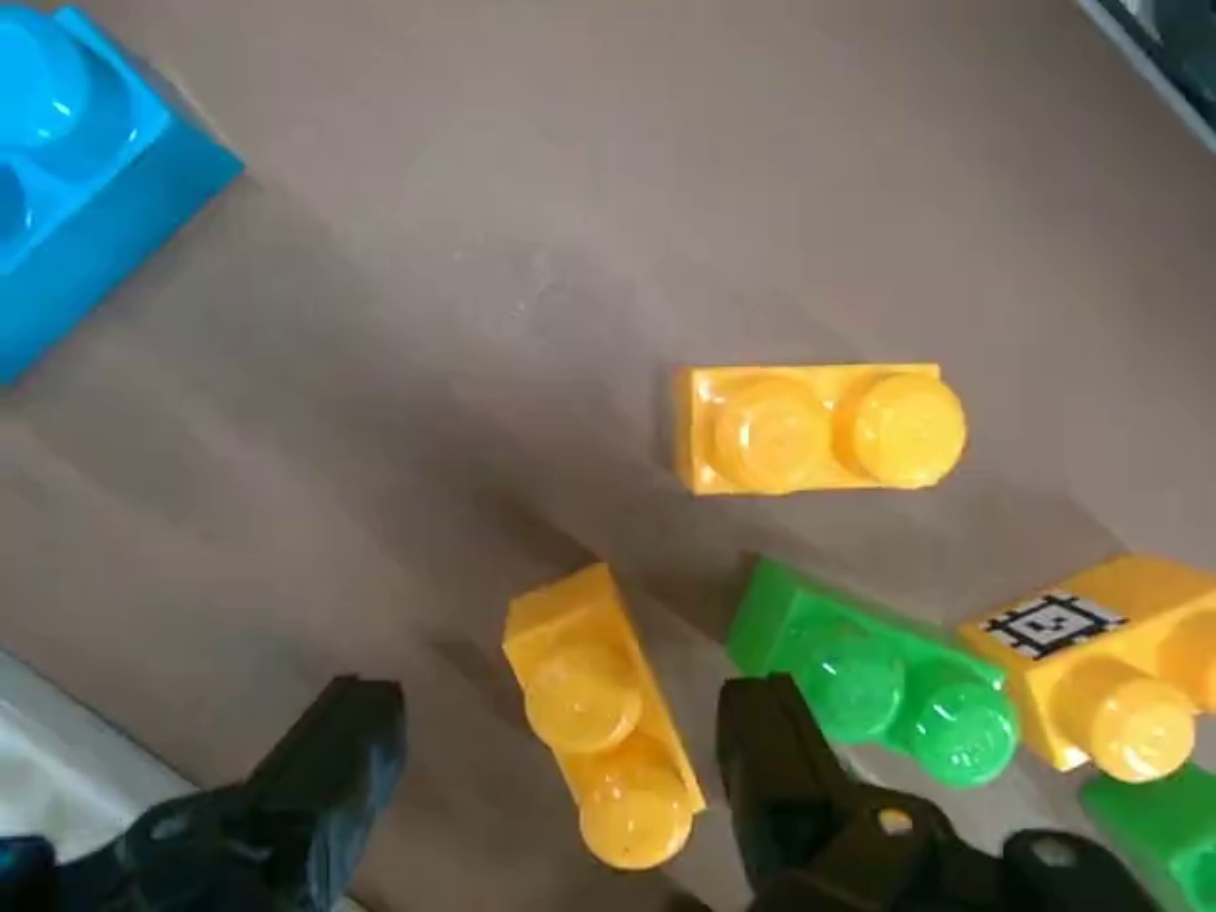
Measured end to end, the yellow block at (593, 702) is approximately 7.5 centimeters.
